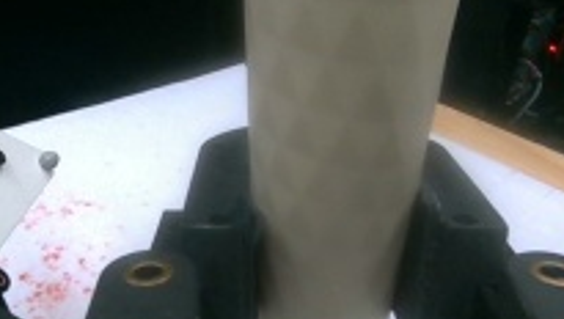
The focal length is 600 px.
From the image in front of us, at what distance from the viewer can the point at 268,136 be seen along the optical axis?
0.255 feet

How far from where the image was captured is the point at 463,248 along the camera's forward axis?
0.077 meters

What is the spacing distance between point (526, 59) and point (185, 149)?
163.3 centimetres

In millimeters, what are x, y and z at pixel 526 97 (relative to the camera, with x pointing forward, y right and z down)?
(1834, 745, -188)

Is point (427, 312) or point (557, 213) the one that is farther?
point (557, 213)

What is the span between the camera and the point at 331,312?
0.089 metres

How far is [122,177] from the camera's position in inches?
15.84

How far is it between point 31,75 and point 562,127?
158.3 cm

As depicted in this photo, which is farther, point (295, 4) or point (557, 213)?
point (557, 213)

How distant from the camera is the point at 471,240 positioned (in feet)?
0.251

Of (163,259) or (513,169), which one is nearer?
(163,259)

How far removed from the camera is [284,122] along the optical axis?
75mm

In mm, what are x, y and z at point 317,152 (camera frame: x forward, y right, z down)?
(74, 4, -1)

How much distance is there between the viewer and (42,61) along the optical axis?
108.5 cm

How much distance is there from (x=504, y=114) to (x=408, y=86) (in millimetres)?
1895

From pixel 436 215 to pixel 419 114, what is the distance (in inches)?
0.56

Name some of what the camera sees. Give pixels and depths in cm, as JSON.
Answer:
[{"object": "brush", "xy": [348, 108], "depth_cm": 7.1}]

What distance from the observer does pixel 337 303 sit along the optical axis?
0.288 ft
